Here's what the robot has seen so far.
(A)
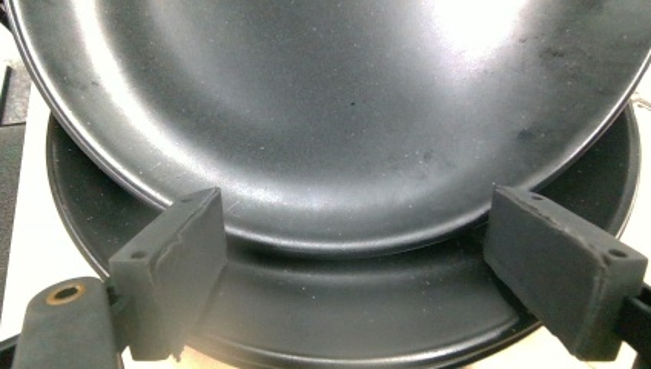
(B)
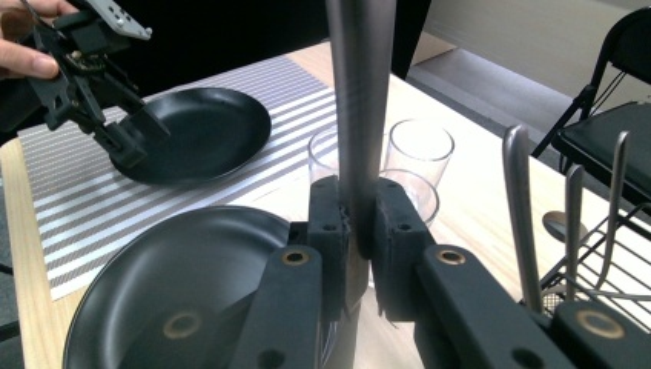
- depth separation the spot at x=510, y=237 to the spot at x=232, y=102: 0.14 meters
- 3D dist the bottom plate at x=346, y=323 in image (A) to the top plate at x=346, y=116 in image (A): 0.06 meters
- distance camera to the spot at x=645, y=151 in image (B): 0.85 meters
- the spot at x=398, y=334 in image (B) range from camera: 0.30 meters
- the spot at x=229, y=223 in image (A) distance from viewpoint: 0.09 meters
